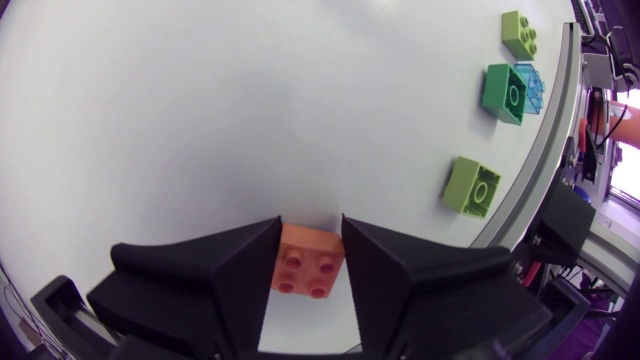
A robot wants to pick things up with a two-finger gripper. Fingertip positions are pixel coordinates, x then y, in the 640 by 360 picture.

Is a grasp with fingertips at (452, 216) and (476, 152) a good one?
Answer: Yes

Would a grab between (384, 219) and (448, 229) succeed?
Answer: No

